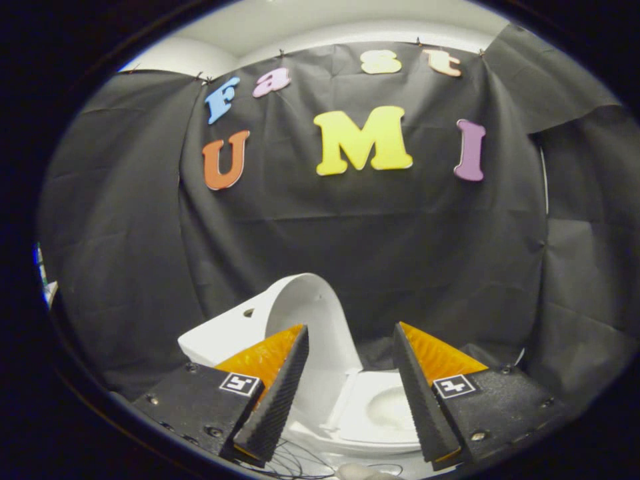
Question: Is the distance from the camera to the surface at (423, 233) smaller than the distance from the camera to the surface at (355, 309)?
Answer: Yes

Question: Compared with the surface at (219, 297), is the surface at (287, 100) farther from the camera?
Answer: No

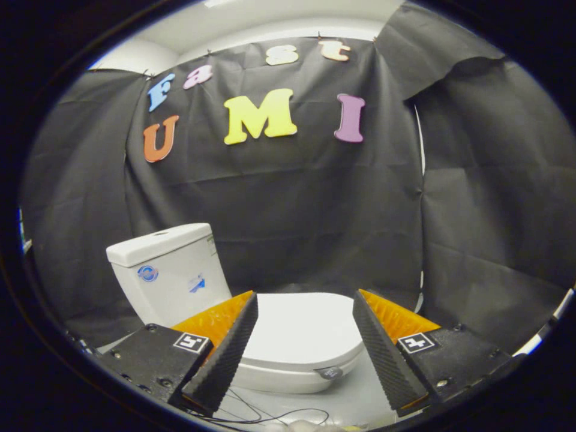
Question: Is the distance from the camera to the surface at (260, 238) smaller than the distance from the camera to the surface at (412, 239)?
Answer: No

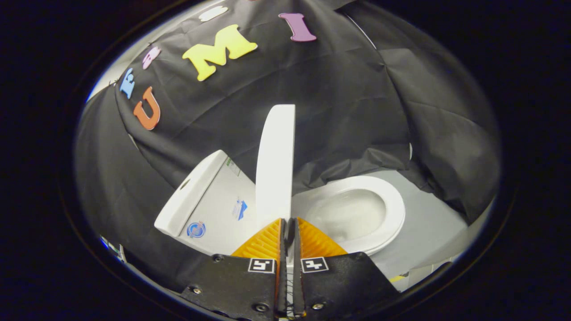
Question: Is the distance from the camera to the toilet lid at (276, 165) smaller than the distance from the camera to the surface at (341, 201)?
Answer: Yes

